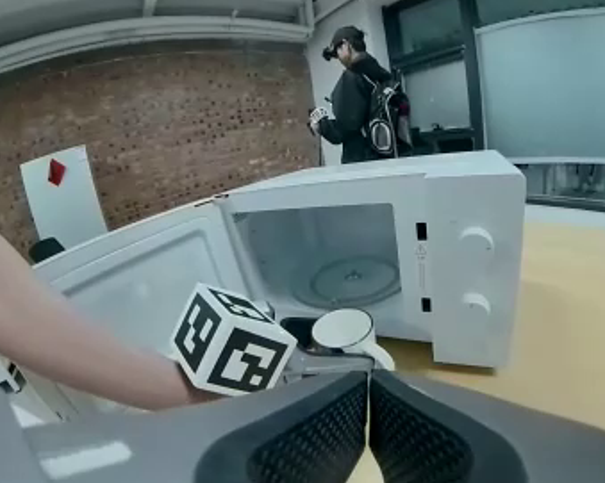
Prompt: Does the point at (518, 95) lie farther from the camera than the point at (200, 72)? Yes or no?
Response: no

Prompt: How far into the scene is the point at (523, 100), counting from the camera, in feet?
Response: 4.8 feet

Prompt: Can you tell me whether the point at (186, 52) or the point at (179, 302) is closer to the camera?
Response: the point at (179, 302)

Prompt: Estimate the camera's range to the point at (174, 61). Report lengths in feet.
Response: 7.6 feet

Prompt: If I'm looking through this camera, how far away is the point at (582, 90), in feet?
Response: 3.5 feet

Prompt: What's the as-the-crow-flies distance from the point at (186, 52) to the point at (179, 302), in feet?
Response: 9.4 feet

